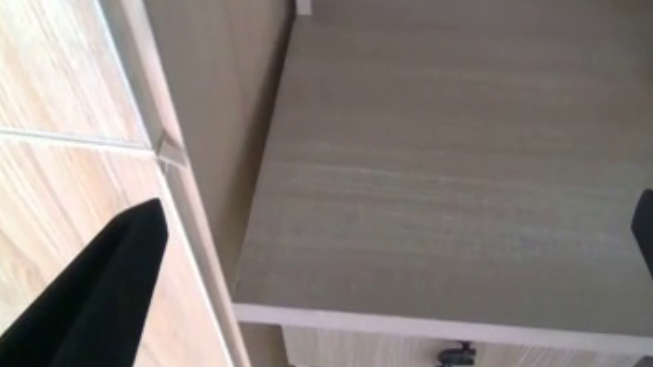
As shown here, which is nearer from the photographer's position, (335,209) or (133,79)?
(133,79)

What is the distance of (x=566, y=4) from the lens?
2.143 feet

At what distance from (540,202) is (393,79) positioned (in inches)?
7.06

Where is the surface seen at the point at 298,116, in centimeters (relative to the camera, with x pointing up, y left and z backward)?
(5.7, 2.4, -54.8)

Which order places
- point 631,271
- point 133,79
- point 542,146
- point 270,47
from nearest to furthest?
point 133,79 < point 631,271 < point 542,146 < point 270,47

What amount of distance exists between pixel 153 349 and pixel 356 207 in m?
0.296

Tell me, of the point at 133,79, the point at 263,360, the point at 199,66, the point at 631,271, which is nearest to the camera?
the point at 133,79

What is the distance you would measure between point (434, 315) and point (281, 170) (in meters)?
0.174

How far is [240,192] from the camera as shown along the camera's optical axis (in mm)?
537

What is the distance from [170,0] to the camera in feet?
1.147

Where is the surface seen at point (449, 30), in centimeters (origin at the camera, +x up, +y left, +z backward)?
(15.0, -12.3, -62.6)

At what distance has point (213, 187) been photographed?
46.5cm

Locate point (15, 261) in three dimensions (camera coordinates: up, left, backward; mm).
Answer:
(-67, 263, -521)

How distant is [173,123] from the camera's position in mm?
380

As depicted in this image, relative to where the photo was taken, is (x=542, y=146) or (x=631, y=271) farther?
(x=542, y=146)

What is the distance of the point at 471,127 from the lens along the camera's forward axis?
54.1 cm

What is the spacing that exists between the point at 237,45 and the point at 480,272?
0.253 m

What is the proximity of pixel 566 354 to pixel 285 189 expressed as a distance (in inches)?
10.37

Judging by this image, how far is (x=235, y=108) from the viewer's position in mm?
506

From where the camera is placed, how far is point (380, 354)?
508 mm

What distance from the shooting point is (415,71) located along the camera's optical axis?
0.587 meters

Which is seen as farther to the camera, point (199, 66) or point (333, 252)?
point (333, 252)

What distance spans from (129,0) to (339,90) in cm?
27.9
